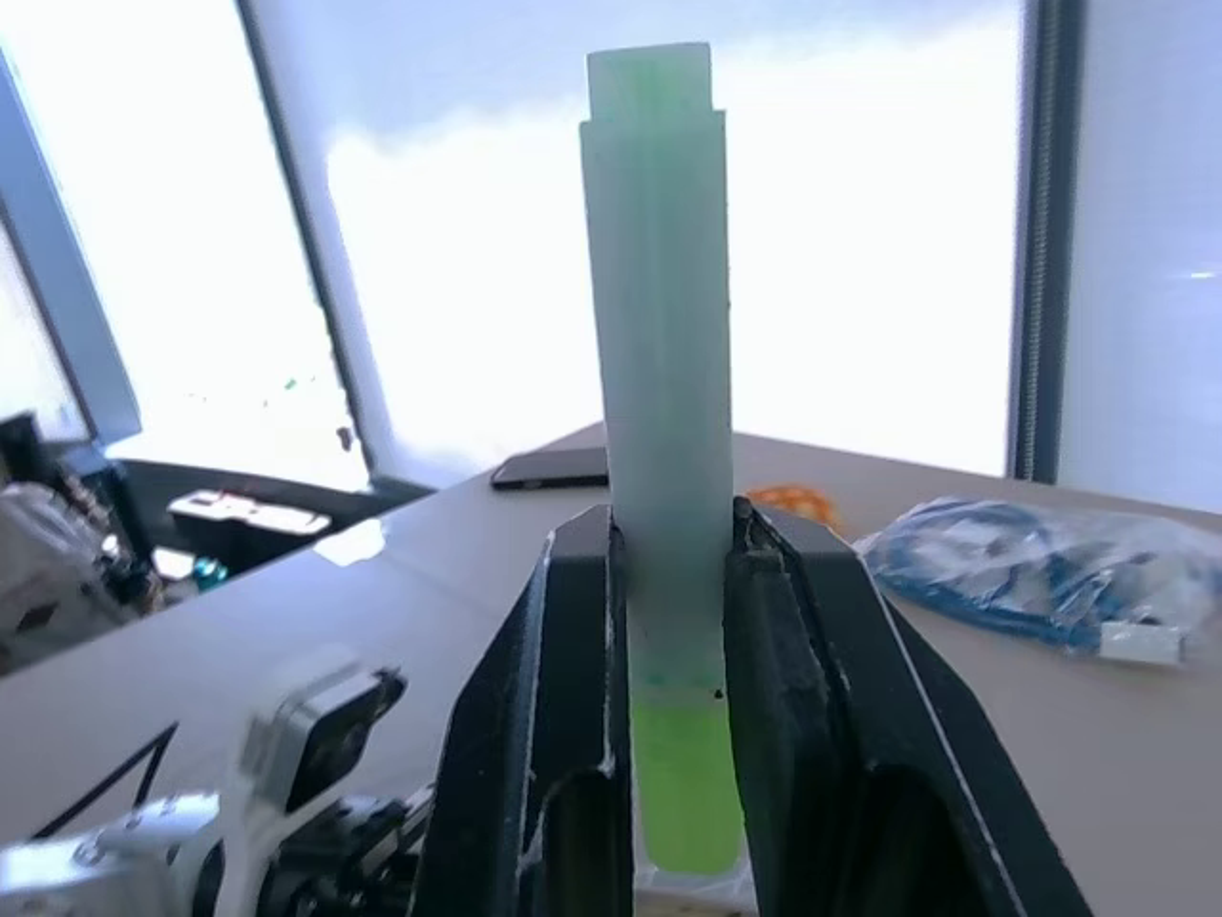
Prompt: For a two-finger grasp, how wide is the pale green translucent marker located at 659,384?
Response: 14 millimeters.

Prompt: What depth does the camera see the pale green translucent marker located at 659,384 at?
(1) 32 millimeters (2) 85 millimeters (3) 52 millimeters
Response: 2

